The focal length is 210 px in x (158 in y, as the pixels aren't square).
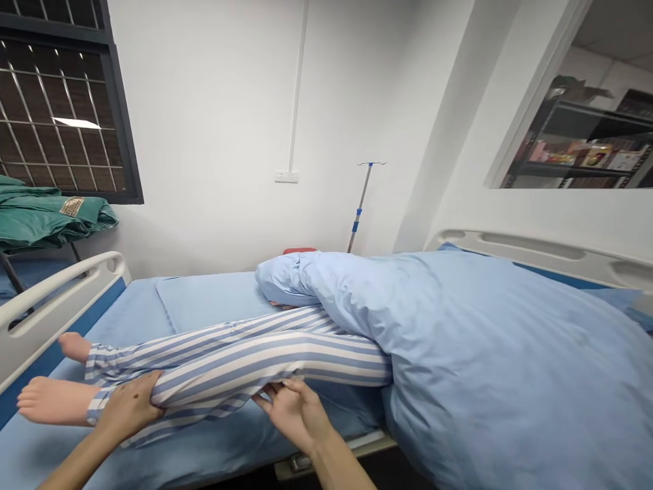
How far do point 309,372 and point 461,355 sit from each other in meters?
0.269

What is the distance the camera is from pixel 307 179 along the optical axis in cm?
156.7

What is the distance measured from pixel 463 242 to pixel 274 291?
1249mm

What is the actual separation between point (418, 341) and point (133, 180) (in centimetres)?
167.3

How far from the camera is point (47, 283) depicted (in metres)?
0.402

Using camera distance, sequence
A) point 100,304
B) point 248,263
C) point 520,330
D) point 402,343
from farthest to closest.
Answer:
point 248,263, point 100,304, point 520,330, point 402,343

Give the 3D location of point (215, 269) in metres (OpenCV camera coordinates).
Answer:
(-0.927, 0.269, 1.594)

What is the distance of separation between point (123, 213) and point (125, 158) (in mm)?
451

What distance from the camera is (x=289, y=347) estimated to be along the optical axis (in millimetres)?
367

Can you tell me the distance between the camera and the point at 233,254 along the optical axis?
1.592 metres

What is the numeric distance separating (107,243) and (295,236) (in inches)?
54.10

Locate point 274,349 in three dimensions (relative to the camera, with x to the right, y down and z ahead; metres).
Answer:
(-0.091, 0.240, 0.356)

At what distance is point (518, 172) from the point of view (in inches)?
80.76

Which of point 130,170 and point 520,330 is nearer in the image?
point 520,330

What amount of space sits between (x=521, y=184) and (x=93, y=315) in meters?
3.044

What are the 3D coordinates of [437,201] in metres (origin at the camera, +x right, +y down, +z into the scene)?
(0.719, -0.392, 1.710)

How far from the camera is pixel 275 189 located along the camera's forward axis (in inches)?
60.17

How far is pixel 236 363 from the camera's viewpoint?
332mm

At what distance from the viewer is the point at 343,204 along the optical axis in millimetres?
1716

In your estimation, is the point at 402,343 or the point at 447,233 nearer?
the point at 402,343

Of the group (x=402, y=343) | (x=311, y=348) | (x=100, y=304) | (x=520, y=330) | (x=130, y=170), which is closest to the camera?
(x=311, y=348)

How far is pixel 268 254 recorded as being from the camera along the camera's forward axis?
5.587 ft

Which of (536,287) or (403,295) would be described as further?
(536,287)
